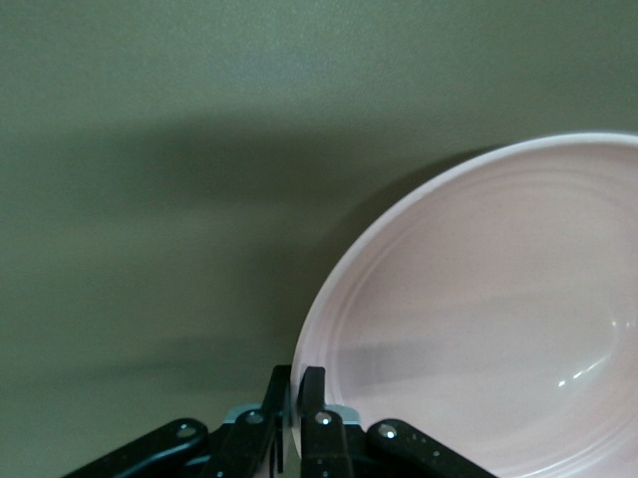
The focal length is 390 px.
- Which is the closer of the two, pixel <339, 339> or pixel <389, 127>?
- Pixel <389, 127> sits closer.
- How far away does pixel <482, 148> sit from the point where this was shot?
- 0.138 m, roughly.
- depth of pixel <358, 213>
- Its depth is about 0.143 m.
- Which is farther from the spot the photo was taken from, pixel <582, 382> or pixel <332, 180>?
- That would be pixel <582, 382>.
